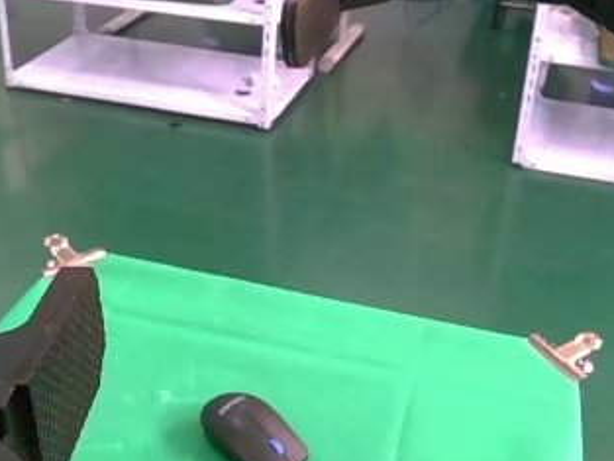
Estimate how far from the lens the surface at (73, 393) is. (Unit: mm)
140 millimetres.
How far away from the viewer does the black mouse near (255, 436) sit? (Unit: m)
0.696 metres.
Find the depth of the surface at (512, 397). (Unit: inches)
31.3 inches.
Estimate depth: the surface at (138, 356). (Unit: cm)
82.4 centimetres.
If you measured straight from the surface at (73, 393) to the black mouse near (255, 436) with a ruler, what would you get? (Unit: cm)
57.4 centimetres.
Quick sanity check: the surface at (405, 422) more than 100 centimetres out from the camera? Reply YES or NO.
NO.
